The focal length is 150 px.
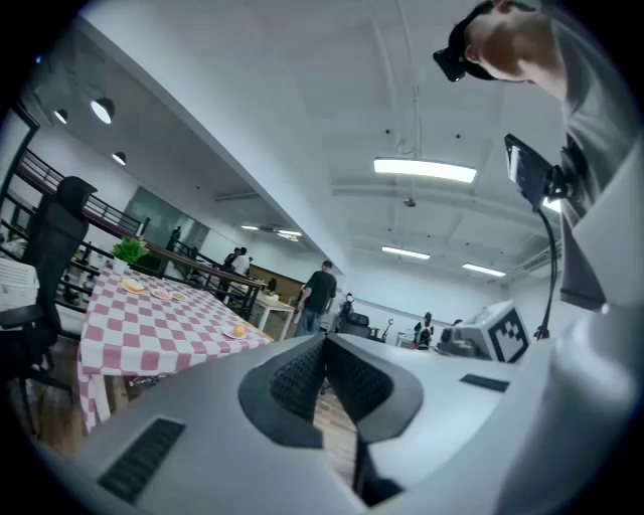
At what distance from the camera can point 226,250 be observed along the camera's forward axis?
598.4 cm

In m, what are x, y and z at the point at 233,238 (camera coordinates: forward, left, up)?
(6.253, 3.967, 0.900)

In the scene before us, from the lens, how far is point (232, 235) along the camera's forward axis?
6.197 m

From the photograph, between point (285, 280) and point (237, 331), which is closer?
point (237, 331)

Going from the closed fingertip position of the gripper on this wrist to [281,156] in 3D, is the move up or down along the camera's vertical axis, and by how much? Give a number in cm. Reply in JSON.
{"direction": "up", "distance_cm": 153.2}

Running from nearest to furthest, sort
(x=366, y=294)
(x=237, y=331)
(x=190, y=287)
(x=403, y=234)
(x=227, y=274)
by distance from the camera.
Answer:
(x=237, y=331) → (x=190, y=287) → (x=227, y=274) → (x=403, y=234) → (x=366, y=294)

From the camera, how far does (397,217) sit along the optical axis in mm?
3276

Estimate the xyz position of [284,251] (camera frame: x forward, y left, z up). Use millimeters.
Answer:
(6290, 1598, 290)

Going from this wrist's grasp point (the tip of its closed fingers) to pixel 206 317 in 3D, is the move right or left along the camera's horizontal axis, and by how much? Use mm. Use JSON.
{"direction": "left", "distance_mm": 743}

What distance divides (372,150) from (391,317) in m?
4.372

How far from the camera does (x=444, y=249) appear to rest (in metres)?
3.529

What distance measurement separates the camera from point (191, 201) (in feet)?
14.462

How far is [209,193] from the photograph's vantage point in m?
4.935

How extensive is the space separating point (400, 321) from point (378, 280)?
4.821 feet

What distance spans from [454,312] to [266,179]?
583.4cm

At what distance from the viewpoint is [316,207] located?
10.028 feet

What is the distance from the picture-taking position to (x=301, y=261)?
6.000 metres

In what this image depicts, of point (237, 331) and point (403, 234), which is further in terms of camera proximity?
point (403, 234)

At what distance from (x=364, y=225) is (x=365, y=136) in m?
2.378

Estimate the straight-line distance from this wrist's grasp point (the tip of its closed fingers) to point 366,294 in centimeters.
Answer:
496.5

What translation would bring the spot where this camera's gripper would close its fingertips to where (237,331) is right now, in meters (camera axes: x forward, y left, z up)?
(0.667, 0.502, -0.374)

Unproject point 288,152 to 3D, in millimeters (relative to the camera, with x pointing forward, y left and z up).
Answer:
(1989, 510, 1609)

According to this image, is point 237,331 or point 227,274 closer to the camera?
point 237,331

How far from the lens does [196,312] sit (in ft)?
2.558

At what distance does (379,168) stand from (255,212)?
17.728ft

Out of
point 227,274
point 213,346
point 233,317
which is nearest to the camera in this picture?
point 213,346

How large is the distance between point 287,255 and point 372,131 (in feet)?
17.109
